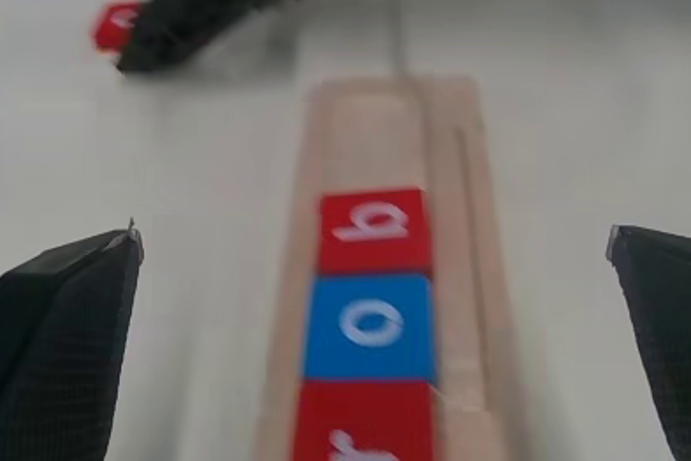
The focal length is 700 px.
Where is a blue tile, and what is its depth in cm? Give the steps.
Location: (370, 331)
Opposite edges: (308, 329), (433, 329)
Size in pixels = 433 − 308 = 125 px
Actual size ≈ 3.0 cm
Distance = focal length × actual size / size in pixels = 700 × 3.0 / 125 = 16.8 cm
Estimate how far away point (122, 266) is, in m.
0.10
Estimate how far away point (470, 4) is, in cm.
30.3
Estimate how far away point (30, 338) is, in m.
0.07
